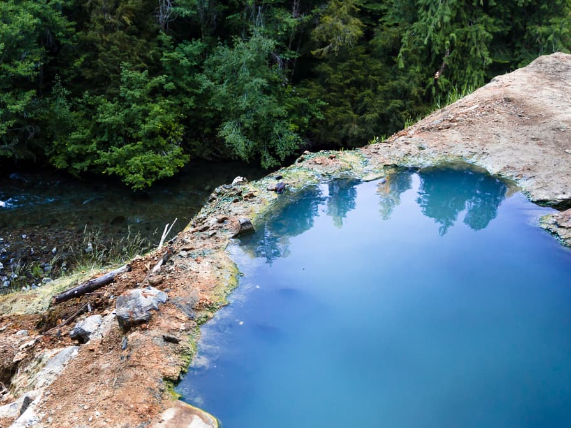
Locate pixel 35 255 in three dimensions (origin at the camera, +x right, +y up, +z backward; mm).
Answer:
(-5548, -931, -12188)

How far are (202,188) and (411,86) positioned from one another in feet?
20.0

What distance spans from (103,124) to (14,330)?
1081cm

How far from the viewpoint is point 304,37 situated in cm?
1798

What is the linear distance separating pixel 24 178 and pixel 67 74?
3270mm

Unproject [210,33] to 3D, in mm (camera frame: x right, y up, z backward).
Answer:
(-2260, 5087, -16944)

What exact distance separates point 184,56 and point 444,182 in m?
10.3

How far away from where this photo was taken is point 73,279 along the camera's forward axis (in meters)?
7.89

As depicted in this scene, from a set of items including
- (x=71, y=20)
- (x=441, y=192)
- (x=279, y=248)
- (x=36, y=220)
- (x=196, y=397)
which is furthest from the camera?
(x=71, y=20)

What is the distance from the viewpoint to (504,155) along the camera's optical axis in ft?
28.7

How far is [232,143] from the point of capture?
16025 mm

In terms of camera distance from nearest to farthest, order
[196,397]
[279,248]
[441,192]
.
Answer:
1. [196,397]
2. [279,248]
3. [441,192]

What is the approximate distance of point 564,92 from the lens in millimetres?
10406

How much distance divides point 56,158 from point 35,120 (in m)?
1.46

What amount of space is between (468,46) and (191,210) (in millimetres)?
8014

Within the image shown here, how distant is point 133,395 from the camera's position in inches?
172

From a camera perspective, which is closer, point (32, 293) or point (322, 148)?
point (32, 293)

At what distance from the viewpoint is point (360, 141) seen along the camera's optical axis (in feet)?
56.7

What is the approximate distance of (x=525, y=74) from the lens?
1140 centimetres

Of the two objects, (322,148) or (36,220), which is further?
(322,148)

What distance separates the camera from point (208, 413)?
4.50 m

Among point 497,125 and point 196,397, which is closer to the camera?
point 196,397

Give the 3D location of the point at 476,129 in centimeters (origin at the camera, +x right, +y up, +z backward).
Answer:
(293, 127, -956)
